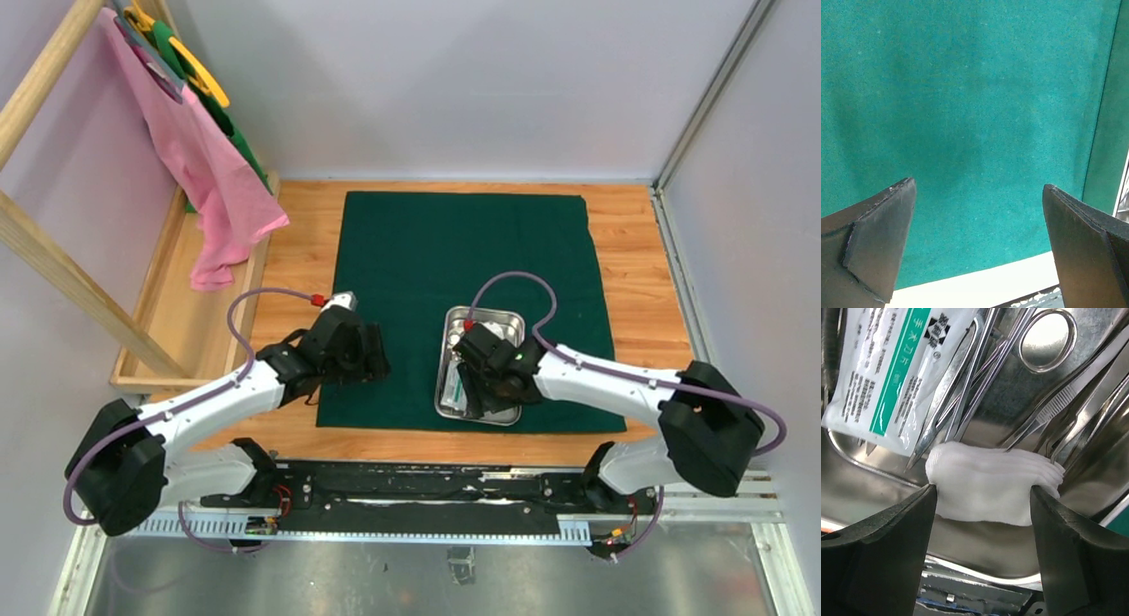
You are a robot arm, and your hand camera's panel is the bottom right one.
* **the white packet at (885,372) side relative to gripper (left/right):** left
* **TCP lateral offset to the white gauze wad at (988,478) (millimetres; count right as positive):** 4
* **the white packet at (885,372) forward separation from the jaw tips along the approach axis (millimetres):** 28
* **viewer distance to the white gauze wad at (988,478) (millimetres):** 138
